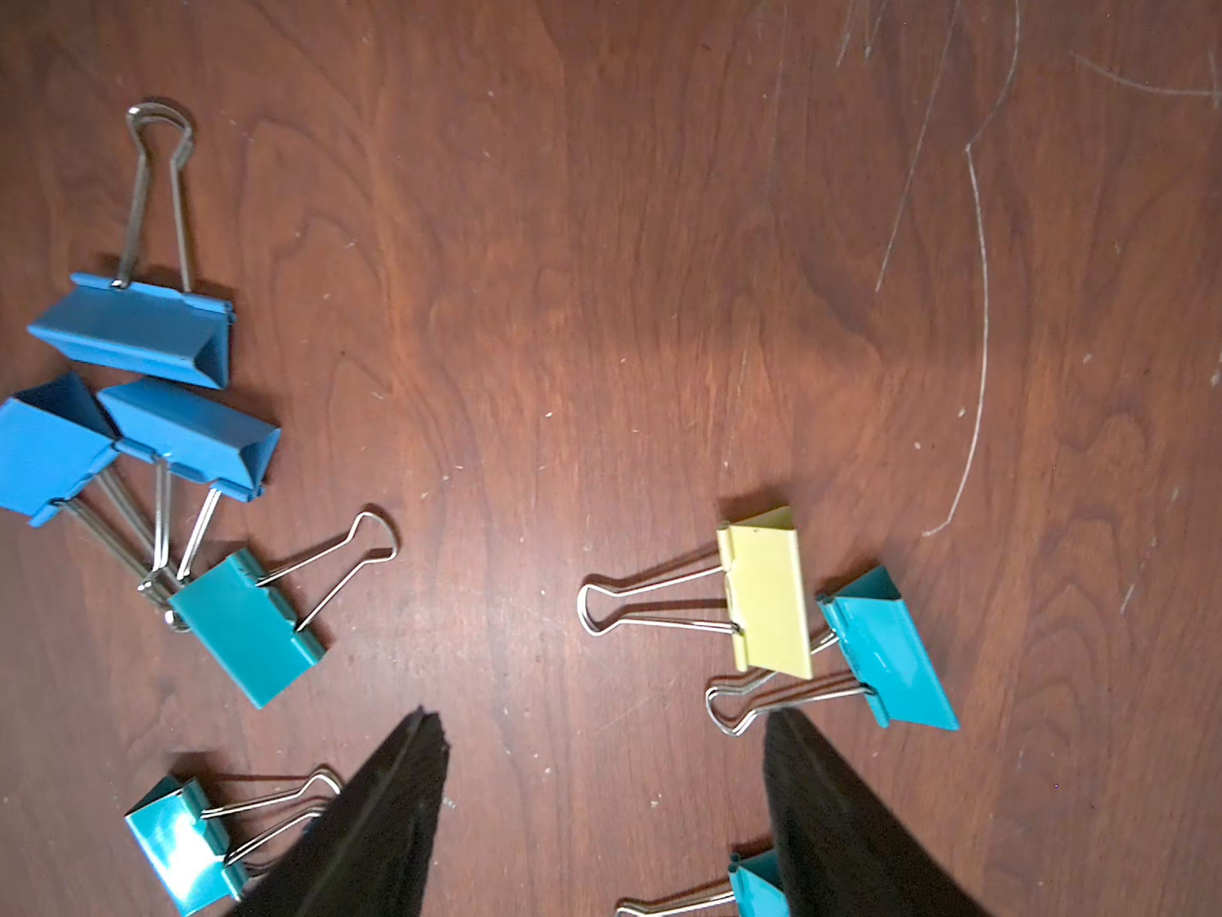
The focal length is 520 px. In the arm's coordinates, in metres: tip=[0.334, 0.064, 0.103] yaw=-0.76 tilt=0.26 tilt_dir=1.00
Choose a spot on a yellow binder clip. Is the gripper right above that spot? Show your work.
Yellow binder clip: at (761, 571)
Where the gripper would land: (625, 541)
Gap right in the picture ≈ 0.047 m
Gap up in the picture ≈ -0.003 m
Picture right, in the arm's axes = (cos(yaw), sin(yaw)) = (cos(-0.76), sin(-0.76)) = (0.725, -0.689)
Picture up, in the arm's axes = (-sin(yaw), cos(yaw)) = (0.689, 0.725)
Move = gap right · picture right + gap up · picture up = 0.047 · (0.725, -0.689) + (-0.003) · (0.689, 0.725) = (0.032, -0.035) m
Target = tip + move = (0.334, 0.064) + (0.032, -0.035) = (0.366, 0.029) m
Distance to move = √(0.032² + (-0.035)²) = 0.047 m
Lined up (within 0.02 m)? 0.047 ≥ 0.02, so no
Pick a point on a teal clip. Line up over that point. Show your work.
Teal clip: at (266, 647)
Where the gripper would land: (625, 541)
Gap right in the picture ≈ -0.135 m
Gap up in the picture ≈ -0.040 m
Picture right, in the arm's axes = (cos(yaw), sin(yaw)) = (cos(-0.76), sin(-0.76)) = (0.725, -0.689)
Picture up, in the arm's axes = (-sin(yaw), cos(yaw)) = (0.689, 0.725)
Move = gap right · picture right + gap up · picture up = -0.135 · (0.725, -0.689) + (-0.040) · (0.689, 0.725) = (-0.125, 0.064) m
Target = tip + move = (0.334, 0.064) + (-0.125, 0.064) = (0.209, 0.128) m
Distance to move = √((-0.125)² + 0.064²) = 0.140 m
Lined up already (within 0.02 m)? 0.140 ≥ 0.02, so no
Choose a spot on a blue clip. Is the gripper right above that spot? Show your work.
Blue clip: at (43, 447)
Where the gripper would land: (625, 541)
Gap right in the picture ≈ -0.205 m
Gap up in the picture ≈ 0.031 m
Picture right, in the arm's axes = (cos(yaw), sin(yaw)) = (cos(-0.76), sin(-0.76)) = (0.725, -0.689)
Picture up, in the arm's axes = (-sin(yaw), cos(yaw)) = (0.689, 0.725)
Move = gap right · picture right + gap up · picture up = -0.205 · (0.725, -0.689) + 0.031 · (0.689, 0.725) = (-0.127, 0.164) m
Target = tip + move = (0.334, 0.064) + (-0.127, 0.164) = (0.207, 0.228) m
Distance to move = √((-0.127)² + 0.164²) = 0.207 m
Lined up (within 0.02 m)? 0.207 ≥ 0.02, so no
